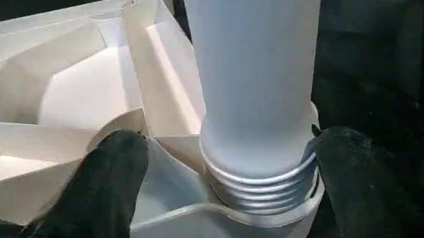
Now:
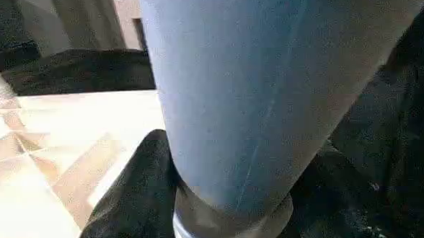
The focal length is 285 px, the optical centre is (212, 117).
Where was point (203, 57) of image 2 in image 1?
moved
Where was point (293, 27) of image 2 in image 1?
out of view
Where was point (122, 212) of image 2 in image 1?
on the gripper
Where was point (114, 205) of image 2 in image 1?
on the gripper
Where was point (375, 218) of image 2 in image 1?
on the gripper
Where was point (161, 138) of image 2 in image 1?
on the gripper
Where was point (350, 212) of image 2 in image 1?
on the gripper
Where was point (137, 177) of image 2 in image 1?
on the gripper
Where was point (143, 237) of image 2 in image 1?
on the gripper
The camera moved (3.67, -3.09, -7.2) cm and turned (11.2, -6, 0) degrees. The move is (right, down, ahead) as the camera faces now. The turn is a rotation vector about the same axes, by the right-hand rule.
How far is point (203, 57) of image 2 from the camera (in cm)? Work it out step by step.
Match in image 1: it moved, so can't triangulate
Depth by eye ≈ 4.5 cm
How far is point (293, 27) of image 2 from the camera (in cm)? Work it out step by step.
Match in image 1: out of view, so can't triangulate
Depth by eye ≈ 3.8 cm
